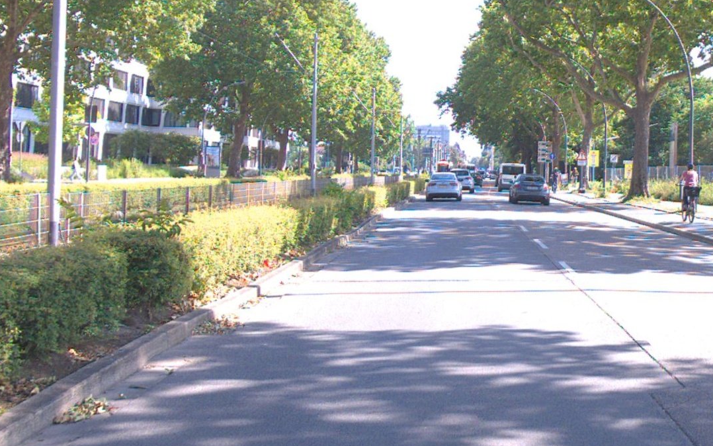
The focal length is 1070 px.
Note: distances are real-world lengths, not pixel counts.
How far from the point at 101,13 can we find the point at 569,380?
1766 inches

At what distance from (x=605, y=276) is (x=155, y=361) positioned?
885cm

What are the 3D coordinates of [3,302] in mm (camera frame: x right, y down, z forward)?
(-2069, 440, 6627)

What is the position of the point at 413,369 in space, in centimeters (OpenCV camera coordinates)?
(46, 110, 849)

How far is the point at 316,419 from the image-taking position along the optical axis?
22.6ft

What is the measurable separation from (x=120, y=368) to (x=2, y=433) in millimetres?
1910

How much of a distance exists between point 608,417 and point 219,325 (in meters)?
5.24

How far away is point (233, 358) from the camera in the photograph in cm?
914

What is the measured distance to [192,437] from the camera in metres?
6.45

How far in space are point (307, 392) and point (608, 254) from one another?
13519mm

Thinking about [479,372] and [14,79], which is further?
[14,79]

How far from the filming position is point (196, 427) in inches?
267

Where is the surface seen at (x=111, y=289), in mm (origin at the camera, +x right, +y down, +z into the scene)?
(-1920, 494, 8752)

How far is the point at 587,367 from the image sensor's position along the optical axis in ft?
27.7

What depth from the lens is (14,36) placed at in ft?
175

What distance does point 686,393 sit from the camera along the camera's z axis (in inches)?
292

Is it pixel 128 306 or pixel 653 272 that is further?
pixel 653 272

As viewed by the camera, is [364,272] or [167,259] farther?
[364,272]

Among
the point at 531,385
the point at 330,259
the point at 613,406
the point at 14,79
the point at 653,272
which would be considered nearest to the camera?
the point at 613,406

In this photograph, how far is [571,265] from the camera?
697 inches

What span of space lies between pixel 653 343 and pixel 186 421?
4547mm

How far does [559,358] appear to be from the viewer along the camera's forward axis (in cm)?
887

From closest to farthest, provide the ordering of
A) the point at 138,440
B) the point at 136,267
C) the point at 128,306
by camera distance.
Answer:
the point at 138,440
the point at 128,306
the point at 136,267
